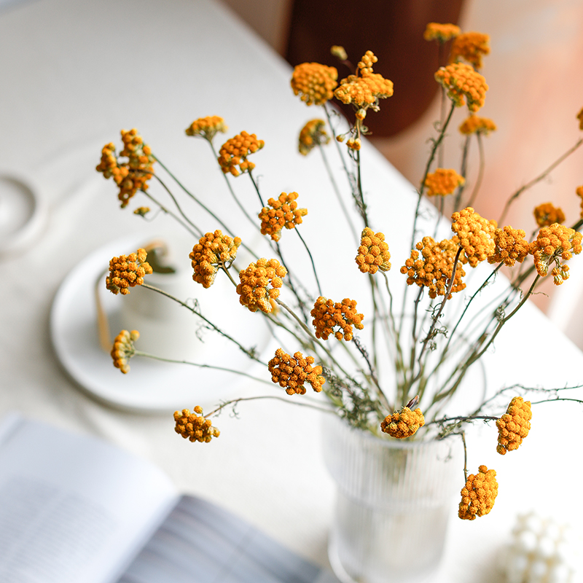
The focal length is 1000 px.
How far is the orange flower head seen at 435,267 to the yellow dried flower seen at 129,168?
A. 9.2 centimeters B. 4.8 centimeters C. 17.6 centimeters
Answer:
C.
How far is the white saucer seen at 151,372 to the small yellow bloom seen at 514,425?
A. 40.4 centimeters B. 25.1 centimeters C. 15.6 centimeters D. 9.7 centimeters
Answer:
A.
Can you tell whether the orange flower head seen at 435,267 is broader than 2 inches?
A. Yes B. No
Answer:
B.
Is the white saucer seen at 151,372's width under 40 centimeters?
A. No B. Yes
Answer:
B.
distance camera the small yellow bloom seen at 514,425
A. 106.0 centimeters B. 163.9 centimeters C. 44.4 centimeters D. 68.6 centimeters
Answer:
C.
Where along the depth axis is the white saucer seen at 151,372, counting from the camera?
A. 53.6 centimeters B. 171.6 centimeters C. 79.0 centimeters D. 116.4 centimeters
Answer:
C.
